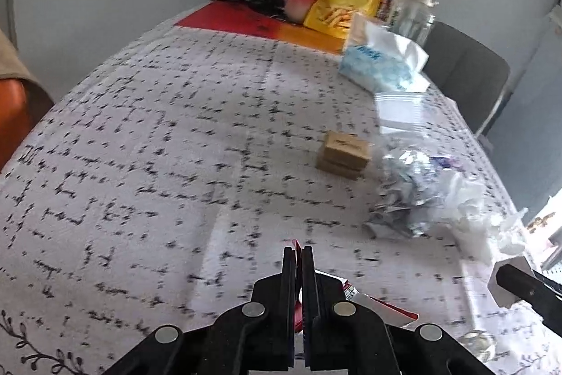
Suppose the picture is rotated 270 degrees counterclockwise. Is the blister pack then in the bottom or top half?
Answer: bottom
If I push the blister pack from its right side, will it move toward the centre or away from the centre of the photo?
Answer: toward the centre
